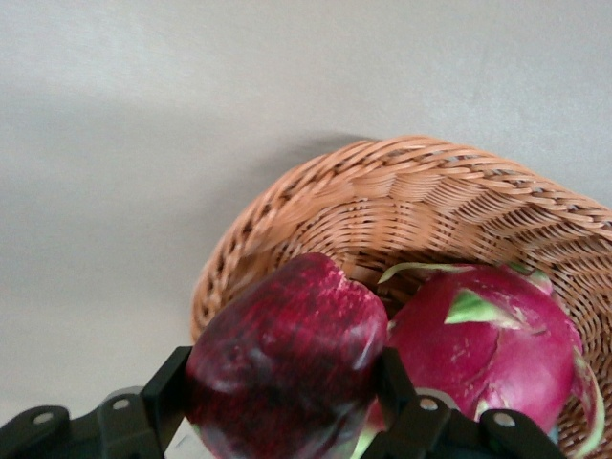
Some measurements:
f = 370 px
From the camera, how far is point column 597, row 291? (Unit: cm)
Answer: I'd say 24.2 cm.
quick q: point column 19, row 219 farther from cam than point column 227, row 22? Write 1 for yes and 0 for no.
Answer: 1
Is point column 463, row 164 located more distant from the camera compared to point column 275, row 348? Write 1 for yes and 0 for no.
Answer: 1
